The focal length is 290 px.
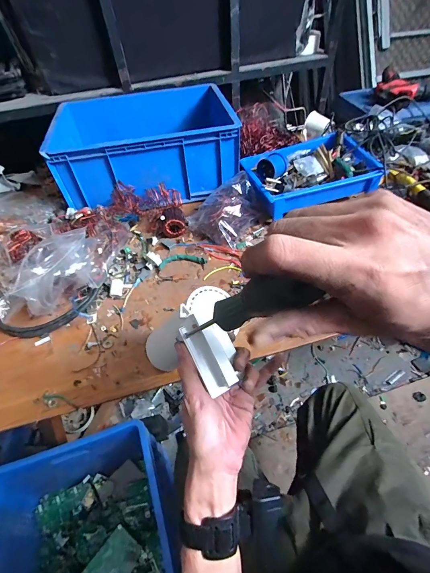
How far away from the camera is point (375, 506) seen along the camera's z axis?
0.512 meters

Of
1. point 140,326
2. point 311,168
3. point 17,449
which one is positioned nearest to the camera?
point 140,326

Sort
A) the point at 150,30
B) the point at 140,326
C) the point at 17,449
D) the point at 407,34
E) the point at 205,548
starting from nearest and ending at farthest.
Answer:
the point at 205,548, the point at 140,326, the point at 150,30, the point at 17,449, the point at 407,34

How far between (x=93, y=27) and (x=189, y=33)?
0.278 meters

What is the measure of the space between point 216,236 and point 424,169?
607 mm

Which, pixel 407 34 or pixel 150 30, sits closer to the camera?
pixel 150 30

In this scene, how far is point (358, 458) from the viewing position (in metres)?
0.580

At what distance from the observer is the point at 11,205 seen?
31.76 inches

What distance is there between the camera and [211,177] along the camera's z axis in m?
0.799

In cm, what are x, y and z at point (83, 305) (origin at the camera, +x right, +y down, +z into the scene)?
(-27.2, 3.9, 61.0)

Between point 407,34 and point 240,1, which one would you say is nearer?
point 240,1

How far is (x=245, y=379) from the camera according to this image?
308 millimetres

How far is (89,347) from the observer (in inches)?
21.96

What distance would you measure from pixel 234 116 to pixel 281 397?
101.1 centimetres

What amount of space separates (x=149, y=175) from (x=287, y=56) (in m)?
0.762

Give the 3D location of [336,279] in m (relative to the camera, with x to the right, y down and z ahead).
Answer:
(0.057, -0.004, 0.139)

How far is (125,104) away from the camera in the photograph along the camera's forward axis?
3.076 ft

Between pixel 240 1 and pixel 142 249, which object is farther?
pixel 240 1

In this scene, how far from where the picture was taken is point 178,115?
3.194 ft

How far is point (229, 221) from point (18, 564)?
3.360 ft

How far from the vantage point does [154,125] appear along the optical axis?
3.226ft

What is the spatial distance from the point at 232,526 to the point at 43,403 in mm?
369

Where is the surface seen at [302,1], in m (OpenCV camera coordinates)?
(0.287, -0.932, 0.965)
